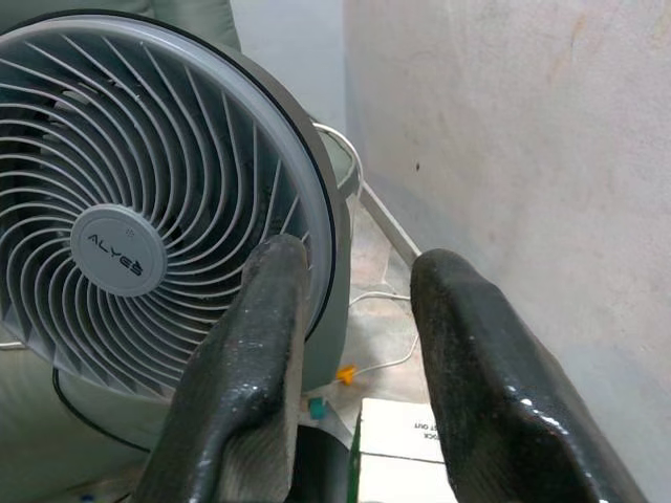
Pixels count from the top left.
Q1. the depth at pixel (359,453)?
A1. Its depth is about 66.3 cm.

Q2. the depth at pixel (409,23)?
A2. Its depth is about 89.3 cm.

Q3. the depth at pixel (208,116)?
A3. Its depth is about 21.7 cm.

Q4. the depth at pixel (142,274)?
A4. Its depth is about 24.5 cm.

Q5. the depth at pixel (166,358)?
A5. Its depth is about 28.8 cm.

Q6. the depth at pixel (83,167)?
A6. Its depth is about 23.3 cm.

